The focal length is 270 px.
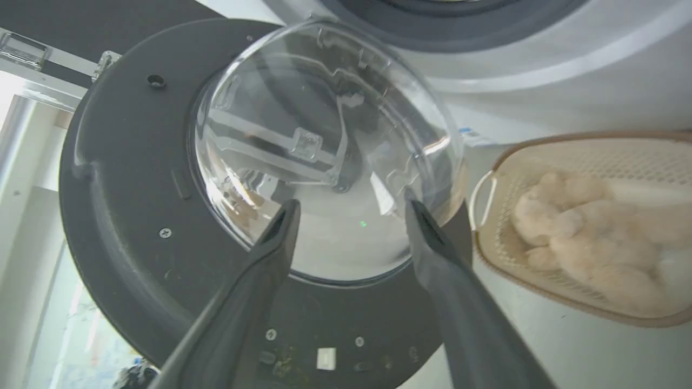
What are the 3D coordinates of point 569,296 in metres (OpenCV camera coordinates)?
(0.333, 0.158, 0.381)

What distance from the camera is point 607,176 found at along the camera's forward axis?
1.277ft

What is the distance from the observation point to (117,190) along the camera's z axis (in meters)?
0.219

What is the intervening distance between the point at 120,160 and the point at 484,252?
0.578 m

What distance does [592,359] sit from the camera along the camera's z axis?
39.9 cm

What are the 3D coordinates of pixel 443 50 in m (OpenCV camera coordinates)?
(0.143, -0.204, 0.382)

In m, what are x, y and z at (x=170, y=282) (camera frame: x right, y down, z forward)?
(-0.139, 0.073, 0.208)

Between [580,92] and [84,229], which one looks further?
[580,92]

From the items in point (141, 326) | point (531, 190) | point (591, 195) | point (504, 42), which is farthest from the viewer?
point (531, 190)

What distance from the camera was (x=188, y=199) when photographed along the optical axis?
0.234 metres

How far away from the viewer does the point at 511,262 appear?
0.470 m

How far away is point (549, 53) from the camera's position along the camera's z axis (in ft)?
1.022

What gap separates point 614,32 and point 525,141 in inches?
10.13

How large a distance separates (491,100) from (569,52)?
129mm

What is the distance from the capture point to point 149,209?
22.4 cm

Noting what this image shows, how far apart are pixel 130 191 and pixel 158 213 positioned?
30mm

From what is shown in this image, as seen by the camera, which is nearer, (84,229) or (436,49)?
(84,229)

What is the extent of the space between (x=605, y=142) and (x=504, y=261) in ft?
0.809

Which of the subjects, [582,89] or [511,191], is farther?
[511,191]

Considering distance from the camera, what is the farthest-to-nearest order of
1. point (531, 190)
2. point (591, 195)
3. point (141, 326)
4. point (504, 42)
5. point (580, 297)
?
point (531, 190) > point (591, 195) > point (580, 297) > point (504, 42) > point (141, 326)

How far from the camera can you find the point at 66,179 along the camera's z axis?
21.0 centimetres

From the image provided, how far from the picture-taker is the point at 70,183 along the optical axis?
21.1 cm

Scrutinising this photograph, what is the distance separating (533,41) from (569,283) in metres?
0.344
